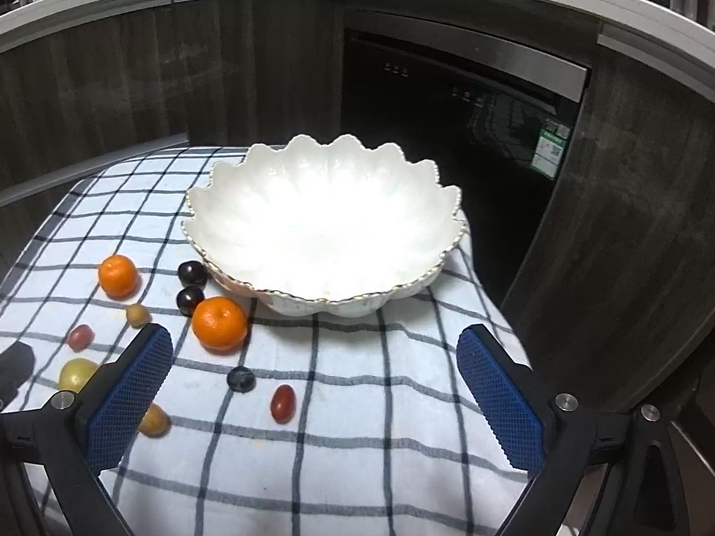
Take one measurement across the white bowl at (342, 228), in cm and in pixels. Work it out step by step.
True span: about 26.4 cm
Opposite edges: (182, 226), (467, 226)
Span in pixels = 467 - 182 = 285 px
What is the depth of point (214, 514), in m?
0.164
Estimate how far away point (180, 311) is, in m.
0.314
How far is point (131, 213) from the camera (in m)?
0.435
